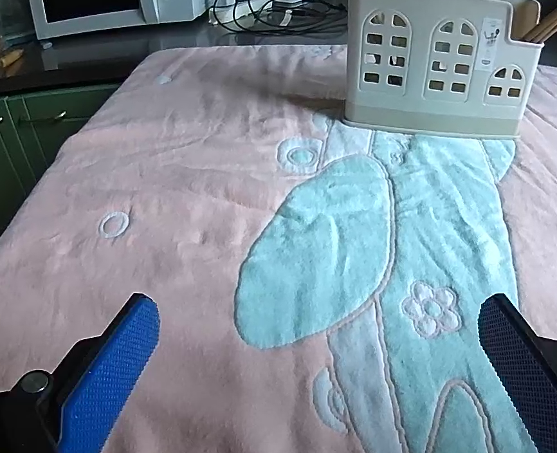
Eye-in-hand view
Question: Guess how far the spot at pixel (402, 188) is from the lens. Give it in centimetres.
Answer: 30.5

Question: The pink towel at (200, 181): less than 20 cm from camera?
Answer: no

